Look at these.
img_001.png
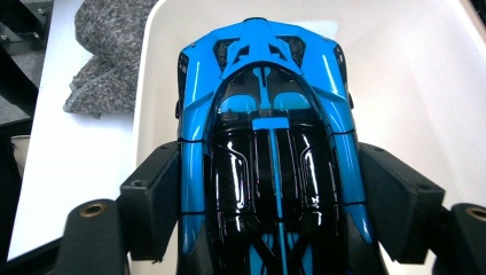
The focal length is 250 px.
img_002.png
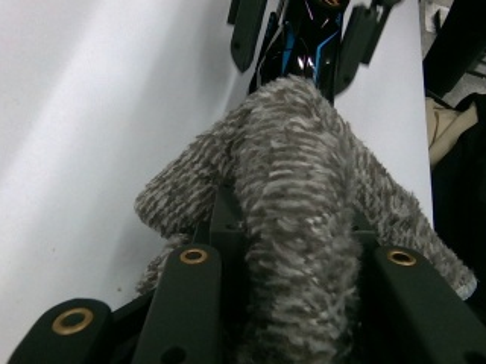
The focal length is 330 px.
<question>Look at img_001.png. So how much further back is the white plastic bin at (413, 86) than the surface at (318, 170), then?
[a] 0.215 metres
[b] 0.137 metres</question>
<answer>[a]</answer>
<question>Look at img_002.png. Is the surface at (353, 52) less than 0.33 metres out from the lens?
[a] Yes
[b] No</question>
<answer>[a]</answer>
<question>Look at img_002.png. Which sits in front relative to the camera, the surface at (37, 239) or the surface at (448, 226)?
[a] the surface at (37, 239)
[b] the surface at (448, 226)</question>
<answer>[a]</answer>
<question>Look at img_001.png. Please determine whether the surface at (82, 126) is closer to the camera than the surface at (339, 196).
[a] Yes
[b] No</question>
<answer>[b]</answer>
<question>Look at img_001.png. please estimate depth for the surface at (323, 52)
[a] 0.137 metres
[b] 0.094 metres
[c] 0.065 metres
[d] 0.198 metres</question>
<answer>[b]</answer>
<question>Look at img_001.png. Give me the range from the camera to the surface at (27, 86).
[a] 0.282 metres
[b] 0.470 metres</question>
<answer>[b]</answer>
